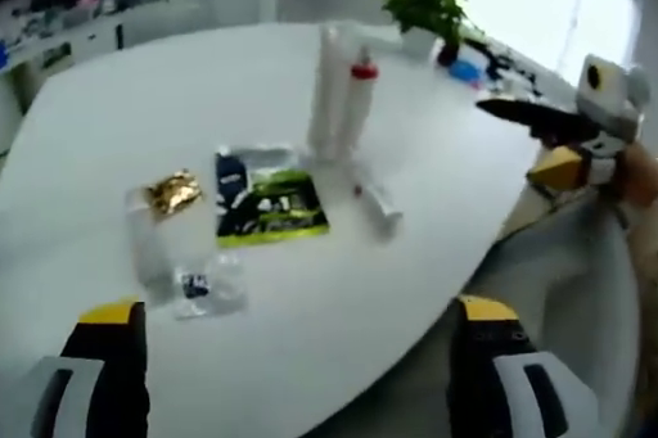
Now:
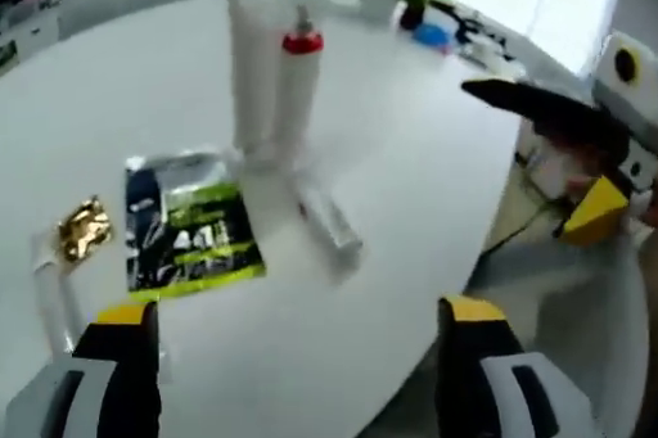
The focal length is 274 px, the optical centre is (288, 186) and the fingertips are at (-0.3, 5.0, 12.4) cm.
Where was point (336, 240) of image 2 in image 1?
[384, 210]
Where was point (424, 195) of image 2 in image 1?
[453, 192]
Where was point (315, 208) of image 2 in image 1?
[368, 188]
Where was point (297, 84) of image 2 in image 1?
[358, 100]
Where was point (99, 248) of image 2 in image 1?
[189, 206]
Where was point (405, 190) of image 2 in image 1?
[438, 187]
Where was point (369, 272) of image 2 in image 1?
[409, 238]
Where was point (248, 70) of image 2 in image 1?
[328, 85]
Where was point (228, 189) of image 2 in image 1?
[300, 174]
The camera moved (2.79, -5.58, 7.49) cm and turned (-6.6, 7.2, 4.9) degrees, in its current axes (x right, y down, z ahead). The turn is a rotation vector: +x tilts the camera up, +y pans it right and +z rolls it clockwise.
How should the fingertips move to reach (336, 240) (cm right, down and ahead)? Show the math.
In image 1: (384, 210)
Lens distortion: small
With the camera's turn undone = (384, 210) rotated by (6.6, -7.2, -4.9) degrees = (347, 172)
Parallax in y = 172 - 240 = -68 px
Pixels from centre = 172 - 186 = -14 px
Depth = (focal length * move down - pixels from centre * move ahead) / parallax = (274 * (-5.58) - (-14) * 7.49) / (-68) = (-1528.92 - (-104.86)) / (-68) = -1424.06 / (-68) = 20.9 cm
Right of the camera ≈ 3.7 cm
Down from the camera ≈ 4.3 cm
Offset = (right, down, depth) - fingertips = (3.7, 4.3, 20.9) - (-0.3, 5.0, 12.4) = (4.0, -0.7, 8.5) cm
Between the fingers? no
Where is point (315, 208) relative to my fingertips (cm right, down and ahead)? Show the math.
In image 1: (368, 188)
Lens distortion: small
With the camera's turn undone = (368, 188) rotated by (6.6, -7.2, -4.9) degrees = (331, 151)
Parallax in y = 151 - 208 = -57 px
Pixels from centre = 151 - 186 = -35 px
Depth = (focal length * move down - pixels from centre * move ahead) / parallax = (274 * (-5.58) - (-35) * 7.49) / (-57) = (-1528.92 - (-262.15)) / (-57) = -1266.77 / (-57) = 22.2 cm
Right of the camera = (x - centre x) * depth / focal length = (315 - 288) * 22.2 / 274 = 2.2 cm
Down from the camera = (y - centre y) * depth / focal length = (208 - 186) * 22.2 / 274 = 1.8 cm
Offset = (right, down, depth) - fingertips = (2.2, 1.8, 22.2) - (-0.3, 5.0, 12.4) = (2.5, -3.2, 9.8) cm
Between the fingers? no
